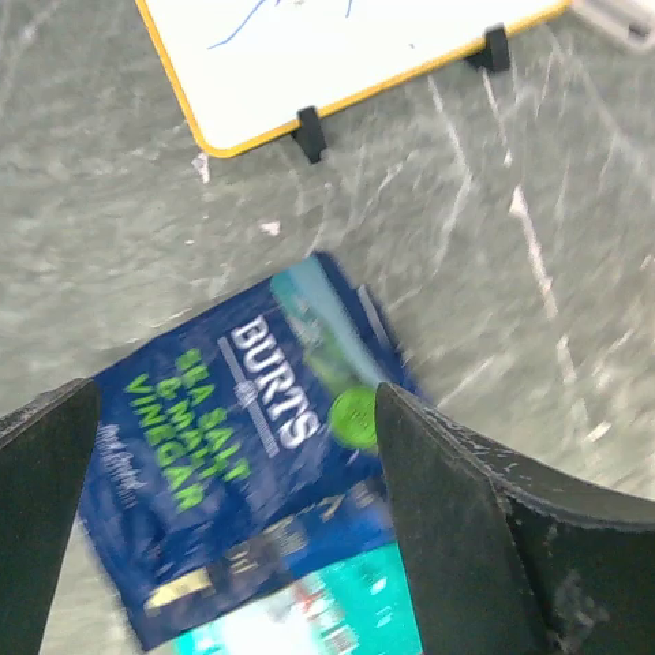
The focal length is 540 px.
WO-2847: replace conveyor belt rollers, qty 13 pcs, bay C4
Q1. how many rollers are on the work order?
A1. 13 pcs

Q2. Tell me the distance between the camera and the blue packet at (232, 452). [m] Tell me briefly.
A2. 0.278 m or so.

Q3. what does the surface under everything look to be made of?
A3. It looks like grey stone or marble with pale veins.

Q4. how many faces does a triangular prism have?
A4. five

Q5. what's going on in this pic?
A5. A gripper is held over packets on a grey stone-look surface, with part of a whiteboard at the top.

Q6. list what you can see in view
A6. navy Burts packet, teal packet, small whiteboard, dark gripper fingers, grey surface

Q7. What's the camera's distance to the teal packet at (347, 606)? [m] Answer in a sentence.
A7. The depth is 0.296 m.

